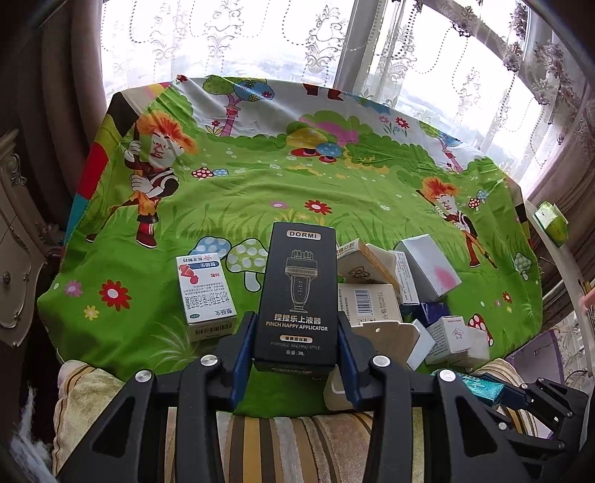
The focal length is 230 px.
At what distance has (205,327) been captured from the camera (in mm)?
162

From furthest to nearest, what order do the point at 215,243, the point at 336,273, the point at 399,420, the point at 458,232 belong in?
the point at 458,232 > the point at 215,243 > the point at 336,273 > the point at 399,420

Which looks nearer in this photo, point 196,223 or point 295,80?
point 196,223

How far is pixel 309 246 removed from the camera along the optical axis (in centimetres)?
12.8

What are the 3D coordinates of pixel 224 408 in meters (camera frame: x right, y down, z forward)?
(-0.024, 0.054, 0.066)

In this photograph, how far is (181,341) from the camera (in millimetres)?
178

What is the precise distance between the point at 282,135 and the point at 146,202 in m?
0.315

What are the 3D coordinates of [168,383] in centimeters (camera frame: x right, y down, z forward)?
(-4.6, 4.7, 6.7)

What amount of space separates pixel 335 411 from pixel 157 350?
162 mm

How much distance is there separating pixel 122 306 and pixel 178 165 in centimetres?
25.2

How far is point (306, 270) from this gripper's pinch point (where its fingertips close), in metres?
0.031

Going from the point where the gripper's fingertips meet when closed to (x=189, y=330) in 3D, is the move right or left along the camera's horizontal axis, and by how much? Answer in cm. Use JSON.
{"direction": "left", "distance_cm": 7.9}

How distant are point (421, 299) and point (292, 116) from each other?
44.1cm

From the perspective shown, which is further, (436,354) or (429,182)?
(429,182)

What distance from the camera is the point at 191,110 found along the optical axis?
14.21 inches

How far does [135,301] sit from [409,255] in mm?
308

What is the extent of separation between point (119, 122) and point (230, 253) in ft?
0.847

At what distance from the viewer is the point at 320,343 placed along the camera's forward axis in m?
0.098

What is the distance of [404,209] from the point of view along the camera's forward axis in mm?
382

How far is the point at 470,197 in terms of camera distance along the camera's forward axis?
433 millimetres

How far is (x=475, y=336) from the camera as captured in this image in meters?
0.194

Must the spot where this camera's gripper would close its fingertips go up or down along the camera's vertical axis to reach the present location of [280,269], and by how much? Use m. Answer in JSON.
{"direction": "up", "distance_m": 0.028}

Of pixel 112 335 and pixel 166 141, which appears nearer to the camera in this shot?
pixel 112 335

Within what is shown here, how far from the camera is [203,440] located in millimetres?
43

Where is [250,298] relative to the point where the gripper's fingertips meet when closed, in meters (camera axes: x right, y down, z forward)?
(-0.042, 0.006, 0.093)

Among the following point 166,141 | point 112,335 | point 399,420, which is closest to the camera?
point 399,420

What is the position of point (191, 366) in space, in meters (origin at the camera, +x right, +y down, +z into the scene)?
(-0.038, 0.041, 0.073)
